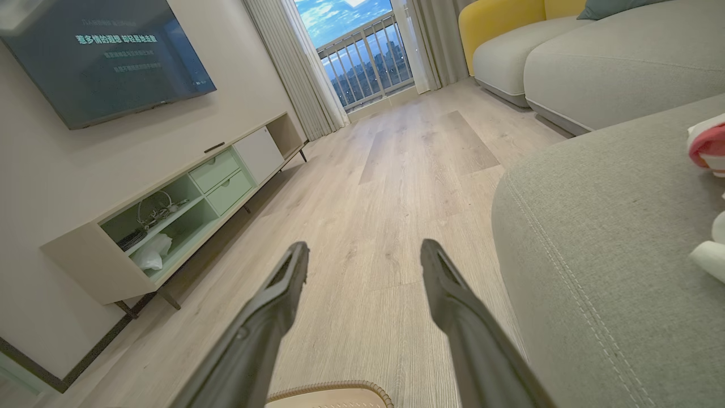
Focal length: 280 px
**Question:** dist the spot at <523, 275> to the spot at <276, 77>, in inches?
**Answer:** Looks like 148.2 inches.

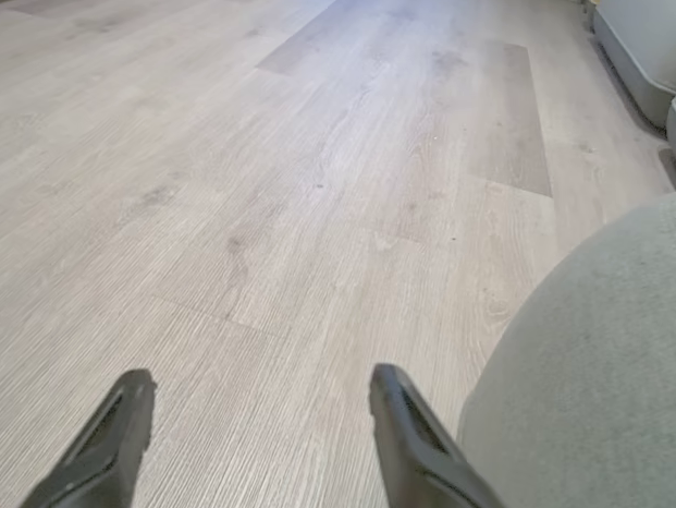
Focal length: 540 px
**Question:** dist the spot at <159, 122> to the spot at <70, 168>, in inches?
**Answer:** Looks like 9.7 inches.

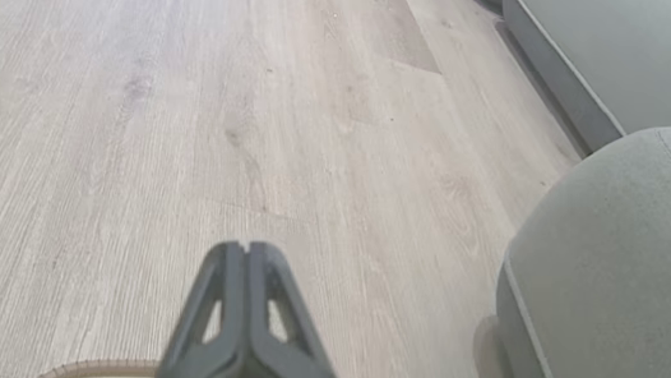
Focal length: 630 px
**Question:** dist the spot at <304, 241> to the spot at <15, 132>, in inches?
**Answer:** Looks like 15.7 inches.

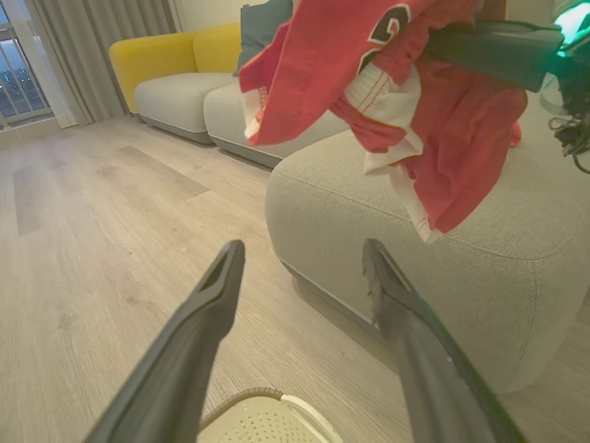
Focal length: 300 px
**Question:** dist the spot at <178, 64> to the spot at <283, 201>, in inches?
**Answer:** Looks like 99.4 inches.

